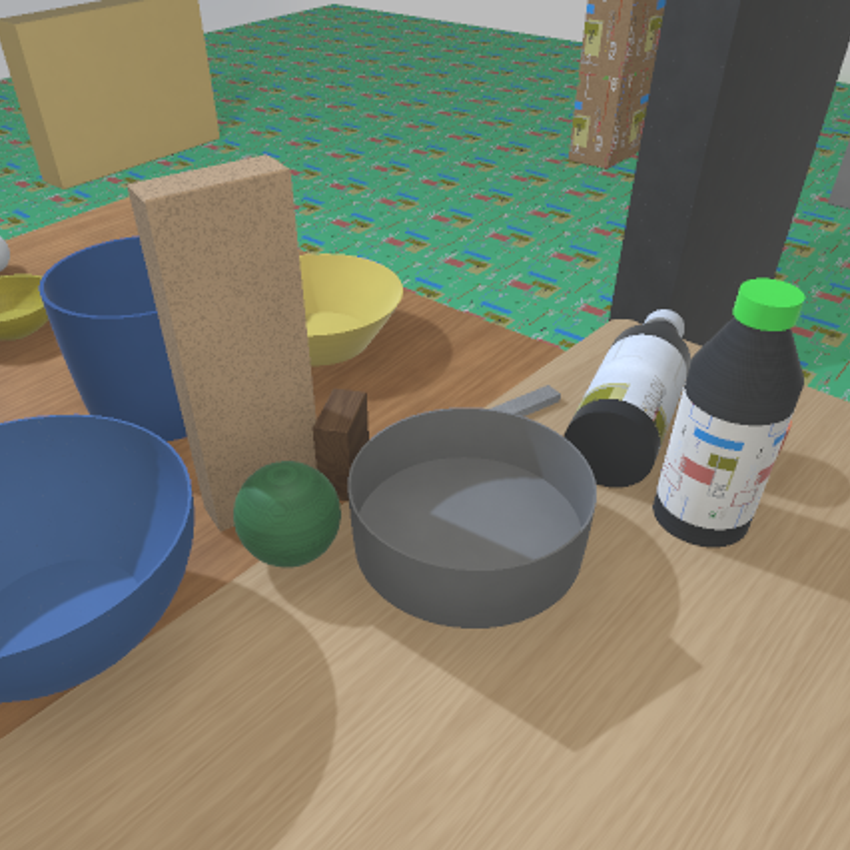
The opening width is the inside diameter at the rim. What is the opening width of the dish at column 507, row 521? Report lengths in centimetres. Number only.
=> 13.6
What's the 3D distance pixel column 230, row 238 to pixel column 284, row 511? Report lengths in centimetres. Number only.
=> 14.0
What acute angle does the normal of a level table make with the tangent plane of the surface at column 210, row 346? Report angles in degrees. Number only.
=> 0
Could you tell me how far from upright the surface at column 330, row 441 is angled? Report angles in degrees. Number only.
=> 0
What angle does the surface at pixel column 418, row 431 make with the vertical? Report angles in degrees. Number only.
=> 1
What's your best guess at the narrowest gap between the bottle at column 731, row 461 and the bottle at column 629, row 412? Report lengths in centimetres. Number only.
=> 0.5
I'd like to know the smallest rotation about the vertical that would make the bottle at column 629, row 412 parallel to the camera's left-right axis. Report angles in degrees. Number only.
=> 65
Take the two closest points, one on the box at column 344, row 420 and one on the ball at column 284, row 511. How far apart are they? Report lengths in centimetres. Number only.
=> 1.9
